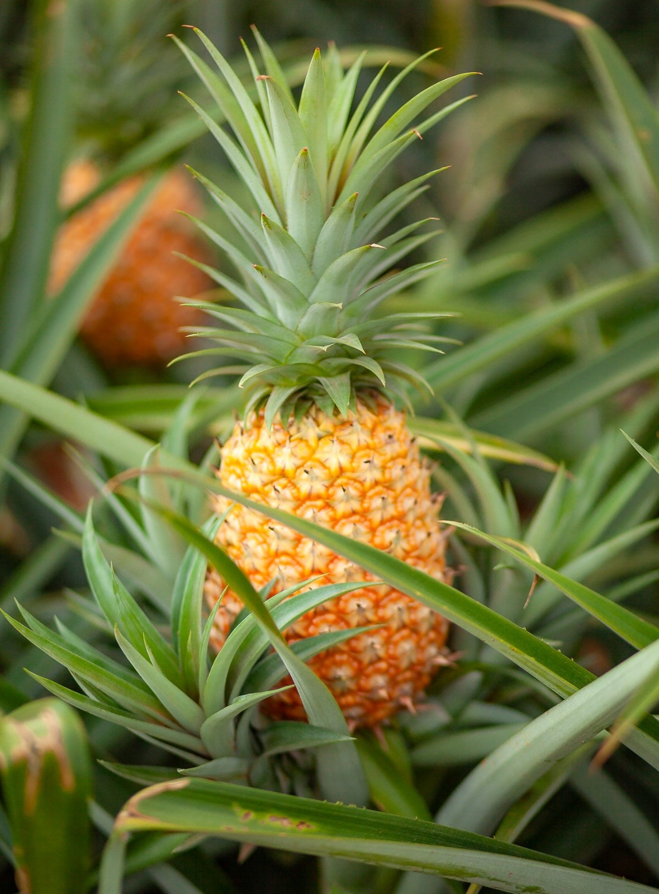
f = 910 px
In real life, the ripe pineapple fruit at (325, 370) is about 30.9 cm long.
The length of the pineapple crown at (316, 232) is about 16.3 cm.
Between the pointed leaf spike at (317, 119) and the pineapple leaf at (121, 717), the distance is 26.9 cm.
To grasp the ripe pineapple fruit at (325, 370), the gripper must open about 10.2 cm.
Measured from the camera, the pineapple crown at (316, 232) is 40.8 cm away.
